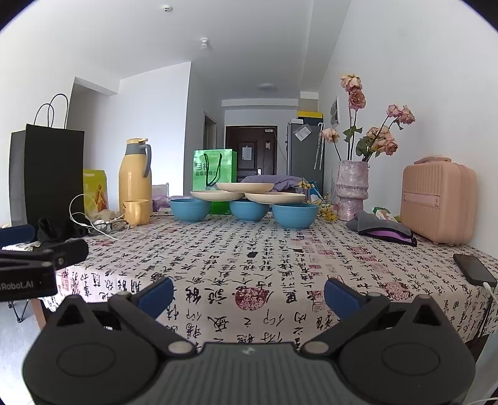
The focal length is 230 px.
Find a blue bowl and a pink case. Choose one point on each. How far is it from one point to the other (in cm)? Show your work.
Blue bowl: at (299, 215), depth ≈ 63.2 cm
Pink case: at (439, 192), depth ≈ 45.6 cm
Offset across the image ≈ 37.1 cm
Depth offset = 63.2 - 45.6 = 17.6 cm
Straight-line distance = √(offset across the image² + depth offset²) = √(37.1² + 17.6²) = 41.1 cm
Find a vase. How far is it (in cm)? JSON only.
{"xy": [351, 186], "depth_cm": 80.5}
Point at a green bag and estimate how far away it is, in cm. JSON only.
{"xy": [215, 166], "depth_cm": 91.1}
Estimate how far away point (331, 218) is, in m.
0.796
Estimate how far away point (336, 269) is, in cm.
36.2
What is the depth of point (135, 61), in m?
2.452
